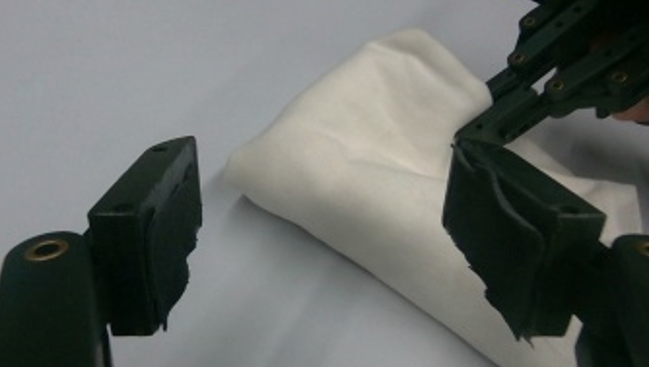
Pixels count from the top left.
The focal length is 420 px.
The camera is separated from the point at (531, 187) by 8.2 centimetres.
When the point at (129, 125) and the point at (195, 33) are compared by distance to the camera, the closer is the point at (129, 125).
Measured in 3D, the distance from the point at (96, 150) to the point at (399, 61) is 14.6 centimetres.
